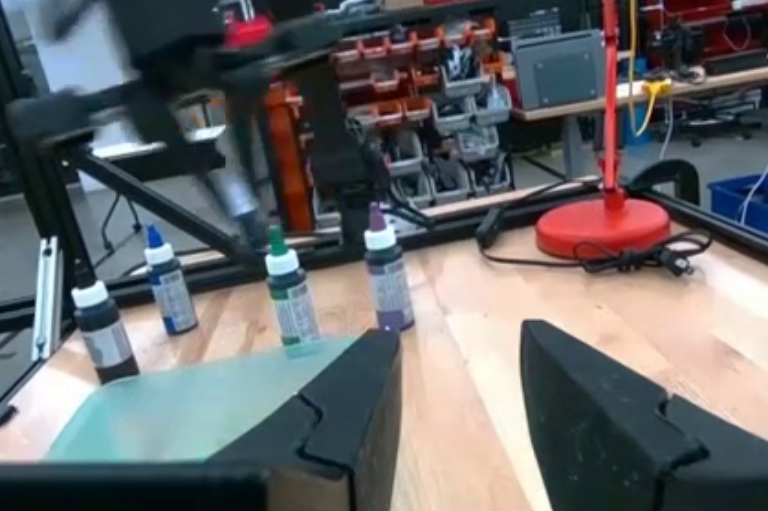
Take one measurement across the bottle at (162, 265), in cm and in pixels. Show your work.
True size ≈ 11.6 cm
Endpoints: (150, 226), (184, 333)
Apparent size = √((184 - 150)² + (333 - 226)²) = 112 px
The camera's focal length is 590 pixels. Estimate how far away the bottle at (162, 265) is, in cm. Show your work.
Depth = focal length × true size / apparent size = 590 × 11.6 / 112 = 61.1 cm
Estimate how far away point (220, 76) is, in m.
0.33
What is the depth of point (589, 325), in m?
0.49
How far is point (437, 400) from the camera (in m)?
0.43
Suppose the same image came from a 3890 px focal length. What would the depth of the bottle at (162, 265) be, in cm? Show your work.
Depth = focal length × true size / apparent size = 3890 × 11.6 / 112 = 402.9 cm
